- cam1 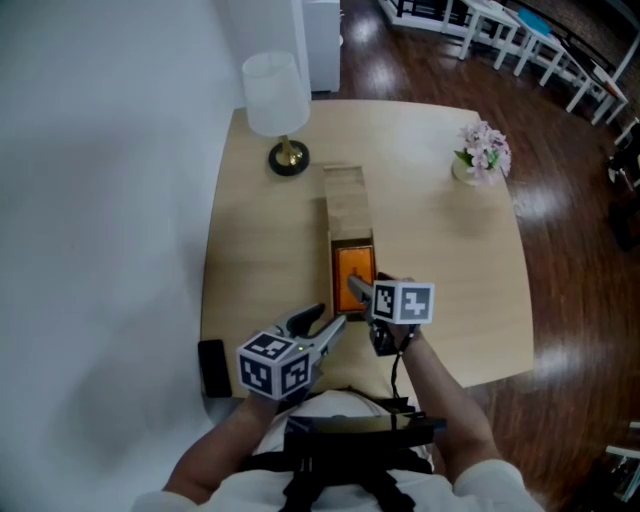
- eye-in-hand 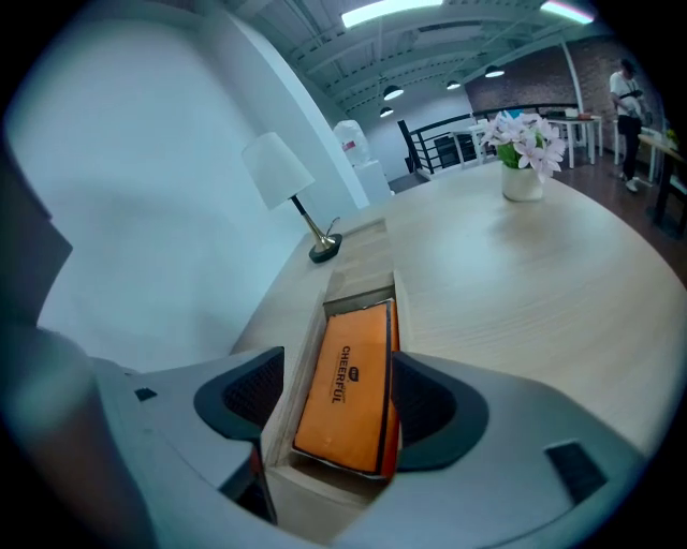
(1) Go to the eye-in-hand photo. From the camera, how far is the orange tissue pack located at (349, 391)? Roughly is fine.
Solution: 12 centimetres.
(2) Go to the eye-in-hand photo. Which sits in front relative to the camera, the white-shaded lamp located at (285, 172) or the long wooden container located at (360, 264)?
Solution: The long wooden container.
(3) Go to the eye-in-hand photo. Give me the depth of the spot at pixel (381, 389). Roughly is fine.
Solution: 11 centimetres.
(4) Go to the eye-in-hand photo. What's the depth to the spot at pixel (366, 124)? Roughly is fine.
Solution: 389 centimetres.
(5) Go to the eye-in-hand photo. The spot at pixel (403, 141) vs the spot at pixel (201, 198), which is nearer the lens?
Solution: The spot at pixel (201, 198).
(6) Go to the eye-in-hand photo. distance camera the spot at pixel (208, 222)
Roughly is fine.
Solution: 42 centimetres.
